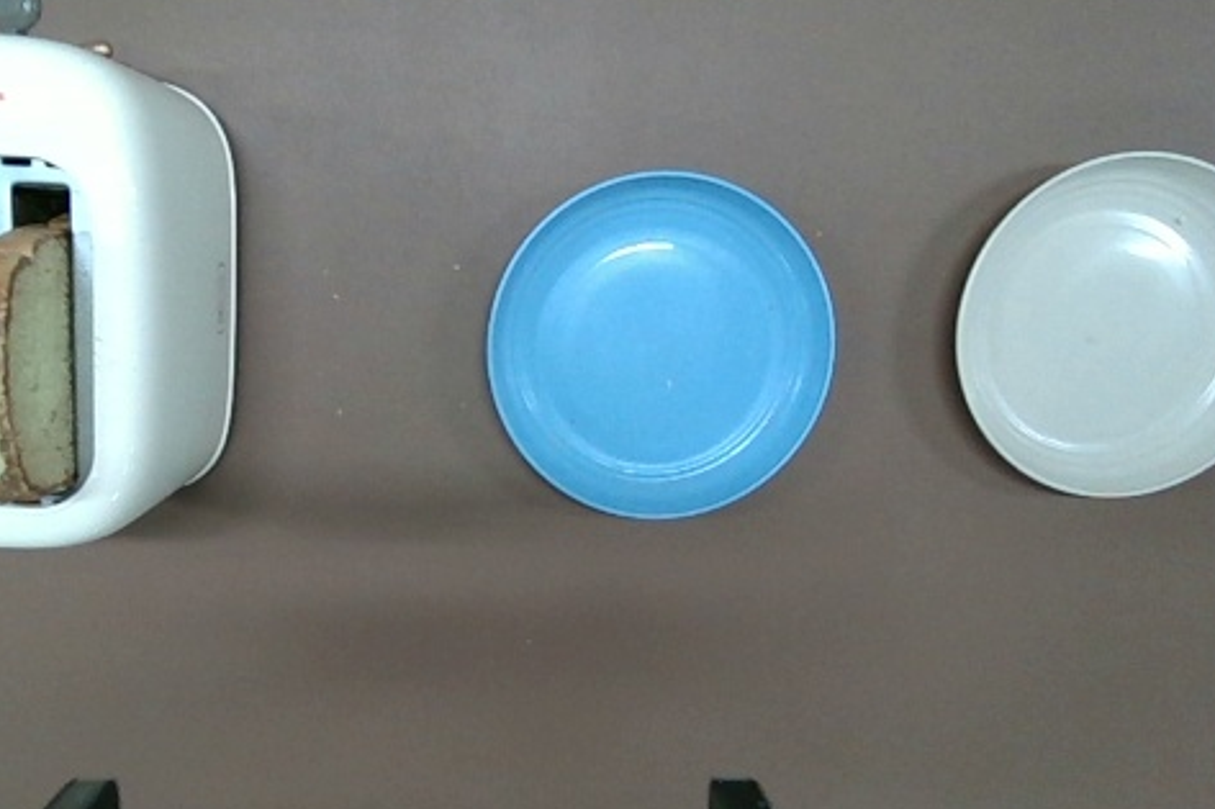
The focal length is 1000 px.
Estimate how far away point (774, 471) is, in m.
0.582
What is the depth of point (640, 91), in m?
0.566
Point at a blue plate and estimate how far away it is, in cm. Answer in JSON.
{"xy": [664, 335], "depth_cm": 58.3}
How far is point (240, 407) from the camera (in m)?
0.596
